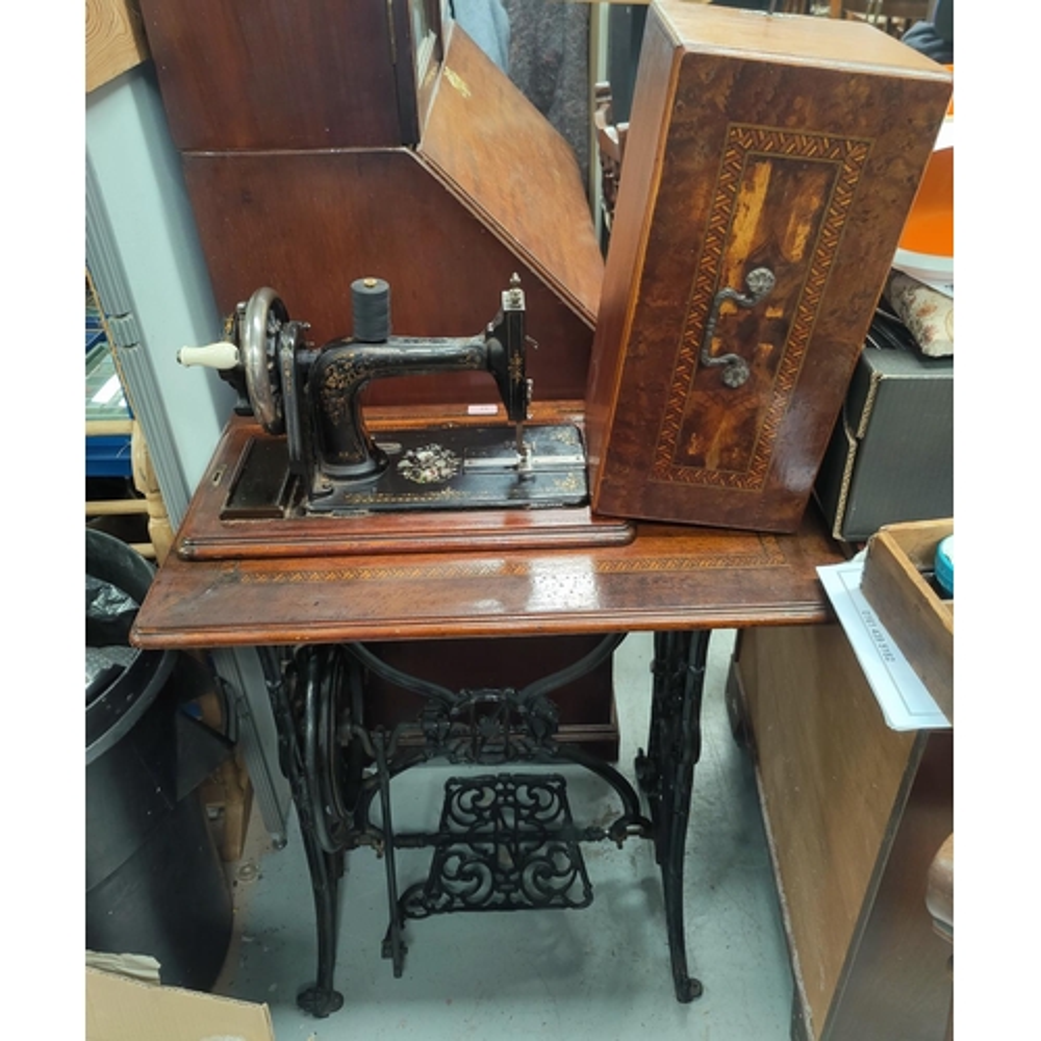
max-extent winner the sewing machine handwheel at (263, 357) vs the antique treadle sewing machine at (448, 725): antique treadle sewing machine
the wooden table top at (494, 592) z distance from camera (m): 1.24
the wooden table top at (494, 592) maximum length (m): 0.71
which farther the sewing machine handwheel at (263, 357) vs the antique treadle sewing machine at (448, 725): antique treadle sewing machine
